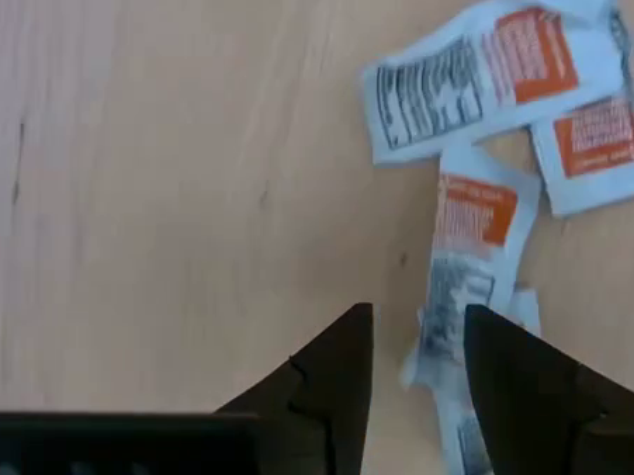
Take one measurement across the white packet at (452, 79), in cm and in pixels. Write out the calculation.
Real size ≈ 6.1 cm
Edge pixels: (365, 108), (609, 29)
Size in the image = √((609 − 365)² + (108 − 29)²) = 256 px
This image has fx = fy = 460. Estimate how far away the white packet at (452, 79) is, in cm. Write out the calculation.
Distance = focal length × real size ÷ size in the image = 460 × 6.1 ÷ 256 = 11.0 cm
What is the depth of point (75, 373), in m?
0.120
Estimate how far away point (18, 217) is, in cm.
11.5
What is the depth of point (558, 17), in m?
0.107
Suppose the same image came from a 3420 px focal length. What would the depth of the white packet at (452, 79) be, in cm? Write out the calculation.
Distance = focal length × real size ÷ size in the image = 3420 × 6.1 ÷ 256 = 81.5 cm
